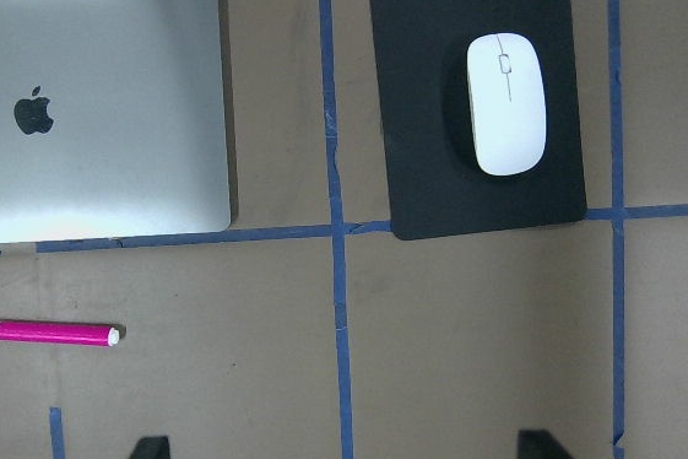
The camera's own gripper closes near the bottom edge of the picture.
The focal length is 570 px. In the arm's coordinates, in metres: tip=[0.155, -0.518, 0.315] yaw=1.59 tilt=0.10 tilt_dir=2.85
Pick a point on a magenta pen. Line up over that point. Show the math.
Magenta pen: at (101, 335)
Going straight down, the gripper lands at: (305, 307)
Error right in the picture ~ -0.166 m
Error up in the picture ~ -0.017 m
Picture right, in the arm's axes = (cos(yaw), sin(yaw)) = (cos(1.59), sin(1.59)) = (-0.019, 1.000)
Picture up, in the arm's axes = (-sin(yaw), cos(yaw)) = (-1.000, -0.019)
Move = error right * picture right + error up * picture up = -0.166 * (-0.019, 1.000) + (-0.017) * (-1.000, -0.019) = (0.020, -0.166) m
New position = tip + move = (0.155, -0.518) + (0.020, -0.166) = (0.175, -0.684) m
Length of the move = sqrt(0.020**2 + (-0.166)**2) = 0.167 m
Lined up before the move (within 0.02 m)? 0.167 >= 0.02, so no
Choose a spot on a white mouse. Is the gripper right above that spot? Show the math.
White mouse: at (504, 69)
Going straight down, the gripper lands at: (305, 307)
Error right in the picture ~ 0.157 m
Error up in the picture ~ 0.184 m
Picture right, in the arm's axes = (cos(yaw), sin(yaw)) = (cos(1.59), sin(1.59)) = (-0.019, 1.000)
Picture up, in the arm's axes = (-sin(yaw), cos(yaw)) = (-1.000, -0.019)
Move = error right * picture right + error up * picture up = 0.157 * (-0.019, 1.000) + 0.184 * (-1.000, -0.019) = (-0.187, 0.154) m
New position = tip + move = (0.155, -0.518) + (-0.187, 0.154) = (-0.032, -0.364) m
Length of the move = sqrt((-0.187)**2 + 0.154**2) = 0.242 m
Lined up (within 0.02 m)? 0.242 >= 0.02, so no
